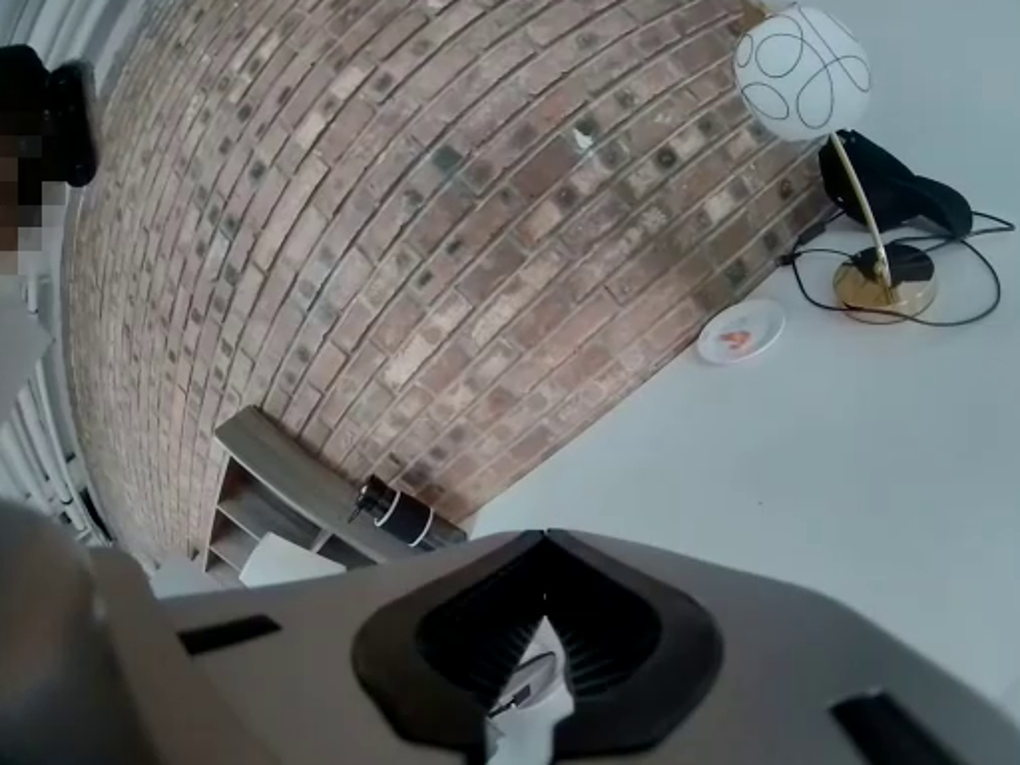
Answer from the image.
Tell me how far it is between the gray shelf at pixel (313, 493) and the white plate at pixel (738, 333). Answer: Approximately 87.0 centimetres
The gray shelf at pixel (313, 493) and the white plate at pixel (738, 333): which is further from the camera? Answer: The gray shelf
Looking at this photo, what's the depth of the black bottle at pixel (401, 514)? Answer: Approximately 53.2 centimetres
